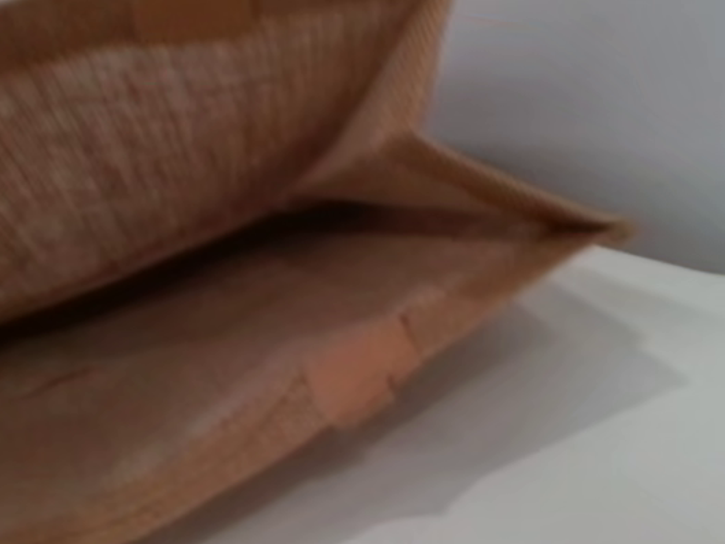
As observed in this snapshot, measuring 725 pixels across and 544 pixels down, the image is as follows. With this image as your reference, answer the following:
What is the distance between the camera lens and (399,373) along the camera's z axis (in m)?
0.217

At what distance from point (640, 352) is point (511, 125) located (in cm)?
17.0

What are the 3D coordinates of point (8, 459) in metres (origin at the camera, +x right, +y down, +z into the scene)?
(-0.113, 0.060, 0.272)

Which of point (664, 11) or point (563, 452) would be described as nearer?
point (563, 452)

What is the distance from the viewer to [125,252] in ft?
1.041

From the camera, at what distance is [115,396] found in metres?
0.288

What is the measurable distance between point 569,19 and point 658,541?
24.2cm

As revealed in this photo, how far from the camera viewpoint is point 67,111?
241 mm

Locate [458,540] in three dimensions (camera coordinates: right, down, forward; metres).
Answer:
(0.026, 0.072, 0.225)

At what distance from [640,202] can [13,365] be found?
278 millimetres

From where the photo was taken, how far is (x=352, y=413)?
217 mm

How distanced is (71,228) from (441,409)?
0.460 feet

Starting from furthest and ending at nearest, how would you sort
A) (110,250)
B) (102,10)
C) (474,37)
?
(474,37), (110,250), (102,10)

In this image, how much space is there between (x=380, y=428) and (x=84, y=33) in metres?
0.146

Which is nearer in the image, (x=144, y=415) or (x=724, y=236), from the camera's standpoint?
(x=144, y=415)

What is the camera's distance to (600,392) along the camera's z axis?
264mm

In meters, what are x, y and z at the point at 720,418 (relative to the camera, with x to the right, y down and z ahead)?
(0.105, 0.043, 0.245)

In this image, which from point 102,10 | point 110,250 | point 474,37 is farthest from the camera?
point 474,37

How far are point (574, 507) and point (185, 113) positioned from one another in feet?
0.527

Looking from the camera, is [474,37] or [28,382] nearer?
[28,382]

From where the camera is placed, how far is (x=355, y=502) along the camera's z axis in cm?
24.4

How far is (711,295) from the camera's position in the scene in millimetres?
299

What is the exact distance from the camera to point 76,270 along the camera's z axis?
313 mm
